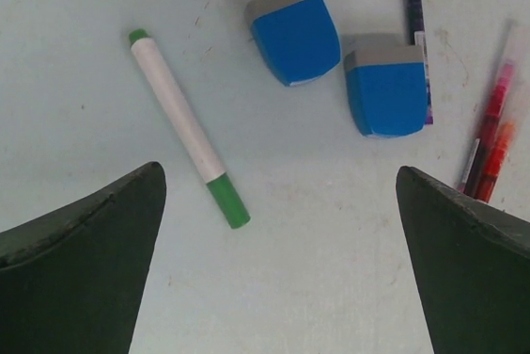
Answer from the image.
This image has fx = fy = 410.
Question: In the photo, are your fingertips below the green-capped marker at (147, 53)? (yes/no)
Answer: Yes

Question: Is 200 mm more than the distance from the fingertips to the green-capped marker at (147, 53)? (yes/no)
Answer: Yes

